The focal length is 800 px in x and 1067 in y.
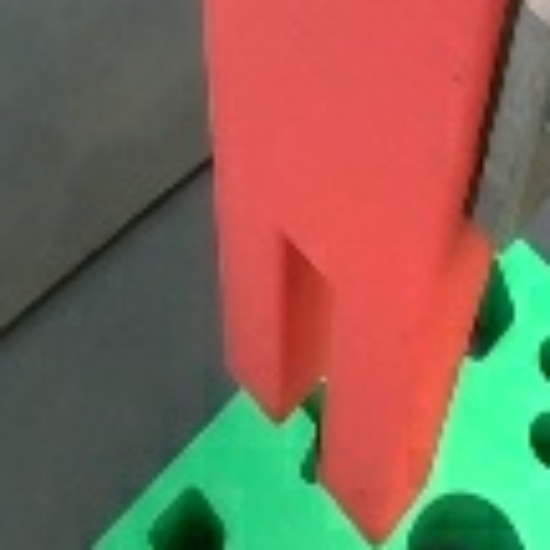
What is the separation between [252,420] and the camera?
0.364m

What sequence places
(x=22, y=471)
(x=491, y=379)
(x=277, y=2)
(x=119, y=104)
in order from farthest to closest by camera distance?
(x=119, y=104) → (x=22, y=471) → (x=491, y=379) → (x=277, y=2)

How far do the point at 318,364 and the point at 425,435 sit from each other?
0.046 metres

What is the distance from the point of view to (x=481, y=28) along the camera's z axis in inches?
4.14

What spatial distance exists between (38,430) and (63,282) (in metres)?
0.068

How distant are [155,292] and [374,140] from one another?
328mm

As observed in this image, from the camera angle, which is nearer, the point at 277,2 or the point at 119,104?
the point at 277,2

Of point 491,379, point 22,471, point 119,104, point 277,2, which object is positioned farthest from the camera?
point 119,104

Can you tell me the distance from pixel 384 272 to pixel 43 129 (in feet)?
1.059

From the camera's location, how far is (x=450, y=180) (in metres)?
0.125

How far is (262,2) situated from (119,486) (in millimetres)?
297

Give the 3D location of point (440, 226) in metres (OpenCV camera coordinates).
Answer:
(0.028, -0.006, 0.132)

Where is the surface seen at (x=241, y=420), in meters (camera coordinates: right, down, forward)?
(-0.014, 0.048, 0.364)

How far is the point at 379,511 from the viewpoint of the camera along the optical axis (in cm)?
20.5

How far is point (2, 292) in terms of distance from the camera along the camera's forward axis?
0.433 meters

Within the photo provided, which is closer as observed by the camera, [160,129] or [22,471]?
[22,471]

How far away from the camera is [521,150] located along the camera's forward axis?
4.51 inches

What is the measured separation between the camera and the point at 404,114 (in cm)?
12.5

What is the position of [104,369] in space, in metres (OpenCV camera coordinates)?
(-0.090, 0.037, 0.431)

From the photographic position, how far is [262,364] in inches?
8.69

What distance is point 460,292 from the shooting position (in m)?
0.156

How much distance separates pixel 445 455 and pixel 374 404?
187 mm
